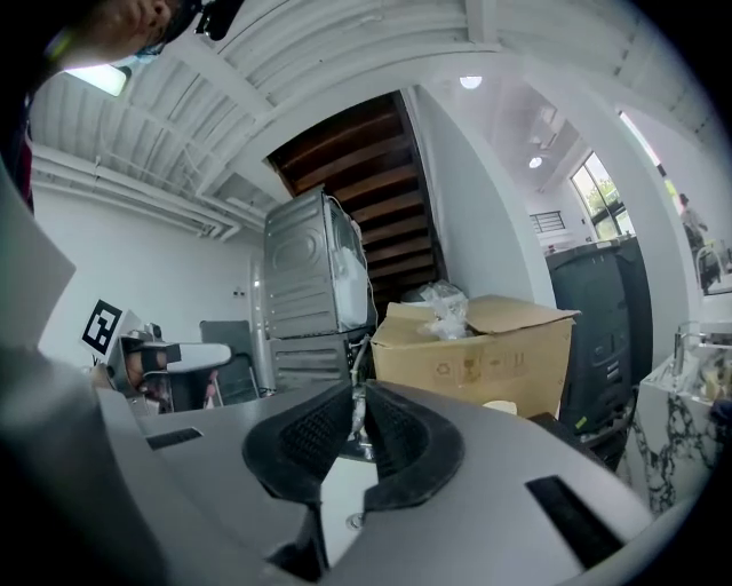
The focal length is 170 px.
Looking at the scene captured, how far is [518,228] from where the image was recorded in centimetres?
52.8

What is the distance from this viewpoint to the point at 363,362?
83.7 cm

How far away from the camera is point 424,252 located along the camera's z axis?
215.5 cm

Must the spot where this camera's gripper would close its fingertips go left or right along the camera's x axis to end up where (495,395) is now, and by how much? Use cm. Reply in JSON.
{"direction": "right", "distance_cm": 33.2}

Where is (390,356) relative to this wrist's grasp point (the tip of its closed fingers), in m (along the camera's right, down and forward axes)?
(0.073, 0.118, 0.335)

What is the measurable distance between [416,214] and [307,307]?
63.88 inches

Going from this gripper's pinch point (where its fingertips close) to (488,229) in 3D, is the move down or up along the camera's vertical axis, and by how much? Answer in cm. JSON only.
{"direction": "up", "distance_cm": 37.9}

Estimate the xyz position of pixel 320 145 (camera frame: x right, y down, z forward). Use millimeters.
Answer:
(-398, -1299, 1237)

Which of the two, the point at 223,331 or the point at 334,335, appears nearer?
the point at 334,335

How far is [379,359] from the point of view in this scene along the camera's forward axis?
459 millimetres

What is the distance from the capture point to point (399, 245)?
2.115 m

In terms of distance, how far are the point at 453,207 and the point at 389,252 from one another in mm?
1023

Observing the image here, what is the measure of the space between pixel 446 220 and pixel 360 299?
130.7 cm

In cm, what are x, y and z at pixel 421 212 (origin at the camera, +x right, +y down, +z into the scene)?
(62.7, -90.1, 179.3)

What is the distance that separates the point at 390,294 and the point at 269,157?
226.5 centimetres

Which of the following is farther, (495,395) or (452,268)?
(452,268)

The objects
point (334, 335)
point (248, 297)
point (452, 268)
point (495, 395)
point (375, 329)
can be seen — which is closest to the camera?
point (495, 395)

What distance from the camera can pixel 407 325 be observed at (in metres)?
0.748

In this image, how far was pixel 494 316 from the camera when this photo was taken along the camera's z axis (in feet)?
1.468

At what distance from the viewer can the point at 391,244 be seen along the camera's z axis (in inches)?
84.47

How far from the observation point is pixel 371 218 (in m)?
1.787

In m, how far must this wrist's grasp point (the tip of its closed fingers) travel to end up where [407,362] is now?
0.358

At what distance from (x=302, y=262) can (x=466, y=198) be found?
1075mm

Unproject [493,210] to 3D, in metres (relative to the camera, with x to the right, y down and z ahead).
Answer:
(0.590, -0.381, 0.648)

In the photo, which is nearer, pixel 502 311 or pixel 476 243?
pixel 502 311

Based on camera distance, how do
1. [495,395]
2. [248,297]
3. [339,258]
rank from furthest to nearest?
[248,297], [339,258], [495,395]

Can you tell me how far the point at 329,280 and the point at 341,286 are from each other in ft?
0.220
